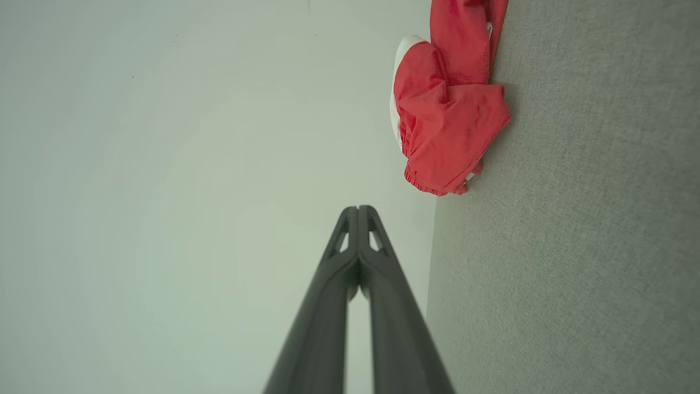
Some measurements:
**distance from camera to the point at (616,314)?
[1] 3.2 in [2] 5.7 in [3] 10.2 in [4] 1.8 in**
[2]

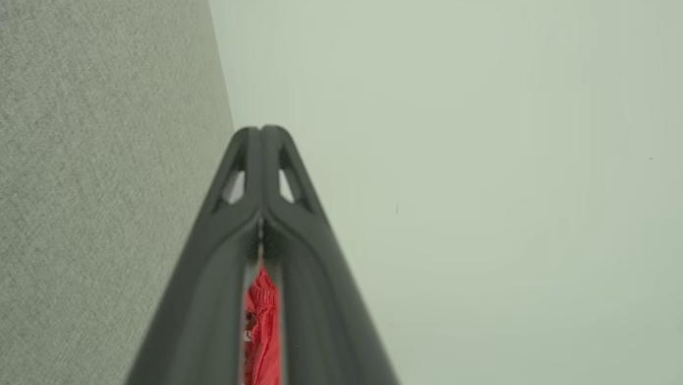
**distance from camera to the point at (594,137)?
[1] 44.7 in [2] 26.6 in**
[2]

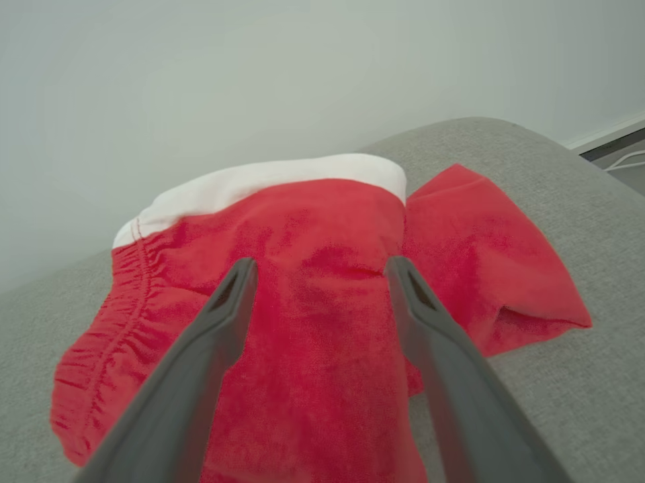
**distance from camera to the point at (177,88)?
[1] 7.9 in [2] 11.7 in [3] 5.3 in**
[2]

